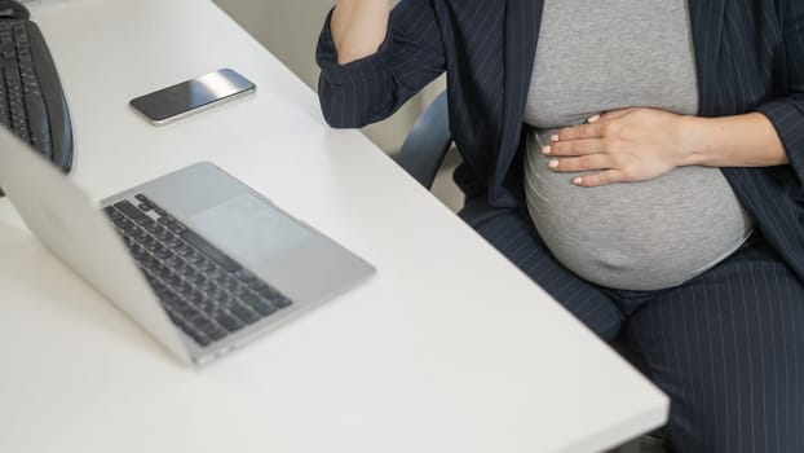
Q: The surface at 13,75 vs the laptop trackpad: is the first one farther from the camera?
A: yes
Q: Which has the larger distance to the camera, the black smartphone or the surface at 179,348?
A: The black smartphone is further away.
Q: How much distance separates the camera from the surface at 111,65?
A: It's about 1.90m away.
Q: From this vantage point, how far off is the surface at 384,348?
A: That's 1.44m.
